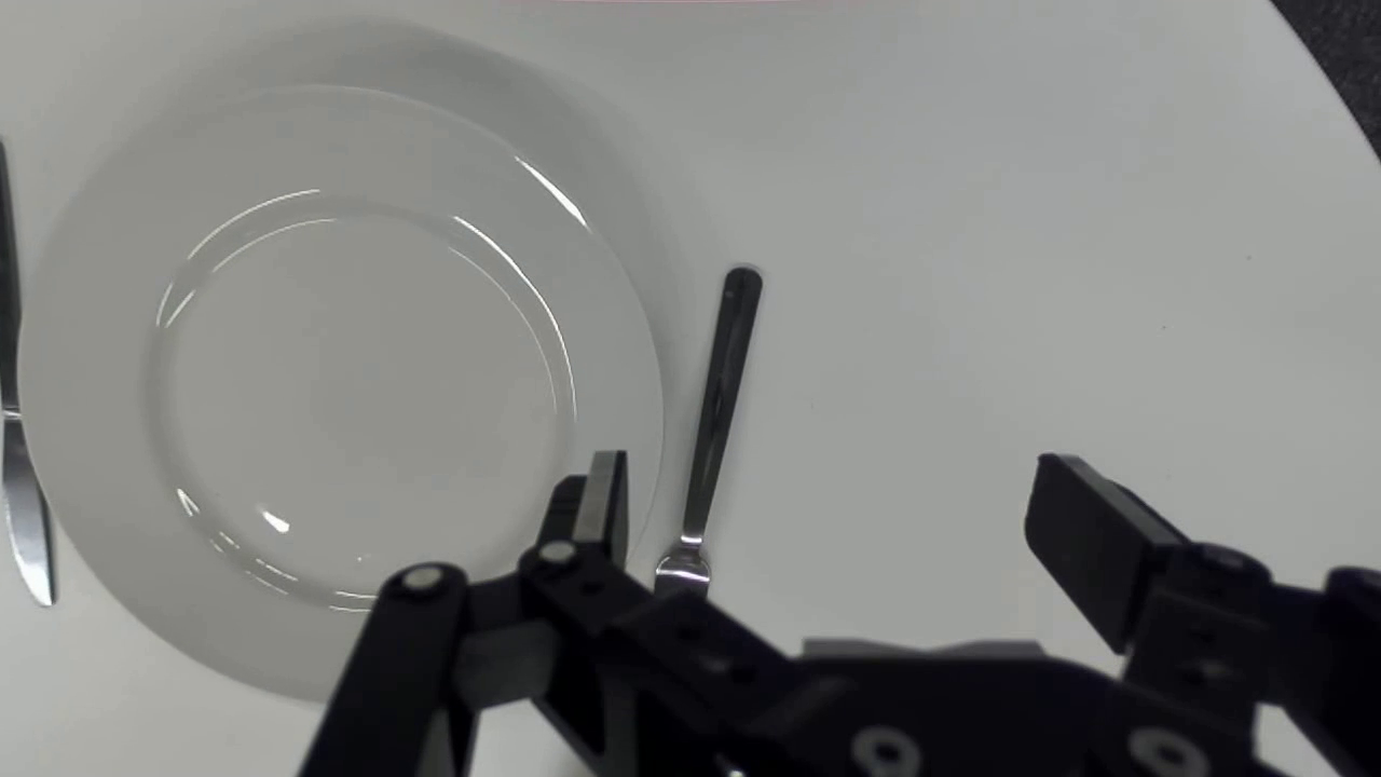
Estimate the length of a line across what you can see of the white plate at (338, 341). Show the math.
Physical size ~ 25.6 cm
Opposite edges: (64, 524), (566, 195)
Size in pixels = sqrt((566 - 64)**2 + (524 - 195)**2) = 600 px
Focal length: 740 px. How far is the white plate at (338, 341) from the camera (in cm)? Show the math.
Distance from the camera = focal length * physical size / size in pixels = 740 * 25.6 / 600 = 31.6 cm
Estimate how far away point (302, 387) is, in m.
0.314
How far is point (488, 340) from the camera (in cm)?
31.1
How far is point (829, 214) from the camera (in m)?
0.307
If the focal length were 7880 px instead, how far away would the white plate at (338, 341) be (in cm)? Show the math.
Distance from the camera = focal length * physical size / size in pixels = 7880 * 25.6 / 600 = 336.2 cm
